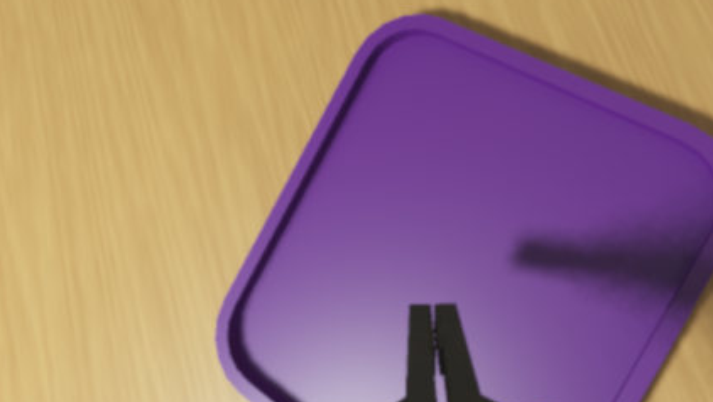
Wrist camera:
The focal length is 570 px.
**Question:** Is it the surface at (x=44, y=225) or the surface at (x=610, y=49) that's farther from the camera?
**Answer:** The surface at (x=44, y=225)

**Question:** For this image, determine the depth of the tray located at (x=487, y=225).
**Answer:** 21.4cm

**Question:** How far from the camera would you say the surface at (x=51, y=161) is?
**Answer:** 32.2cm

